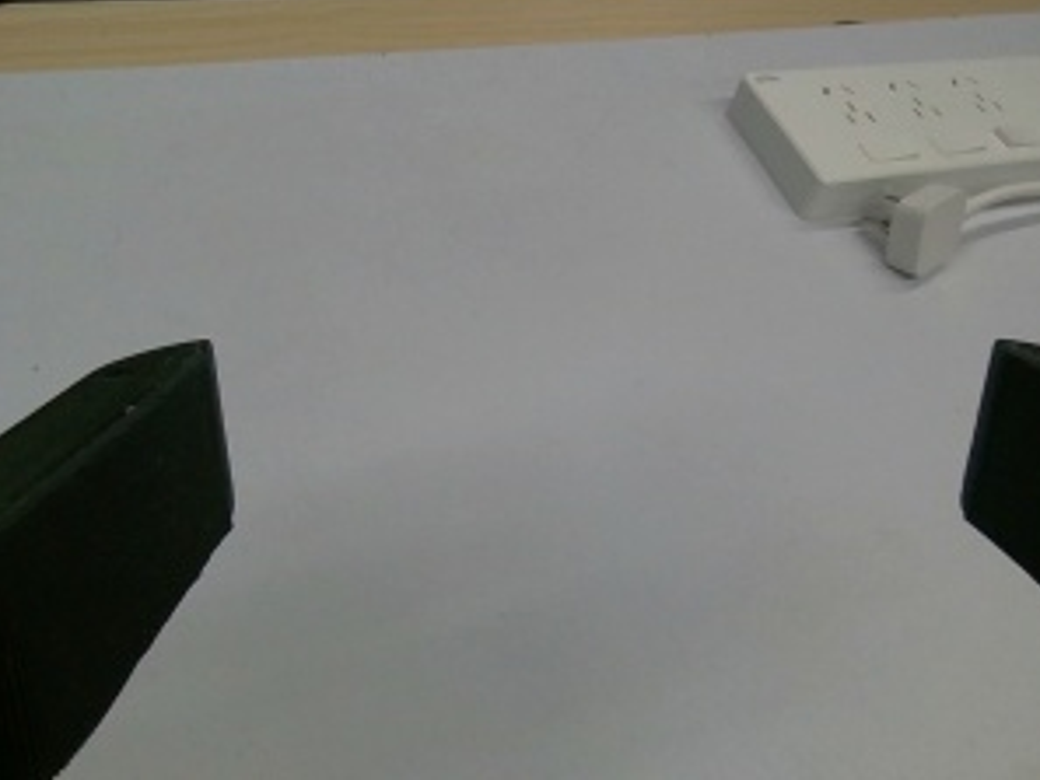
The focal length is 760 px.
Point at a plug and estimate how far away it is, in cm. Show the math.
Pixel: (919, 222)
Edge pixels: (884, 246), (963, 217)
Apparent size = √((963 − 884)² + (246 − 217)²) = 84 px
Real size ≈ 3.8 cm
Distance = focal length × real size ÷ apparent size = 760 × 3.8 ÷ 84 = 34.4 cm
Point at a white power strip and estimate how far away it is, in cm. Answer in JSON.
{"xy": [863, 134], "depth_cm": 37.7}
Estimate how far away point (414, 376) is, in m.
0.280
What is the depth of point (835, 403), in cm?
30.3
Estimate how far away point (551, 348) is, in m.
0.298
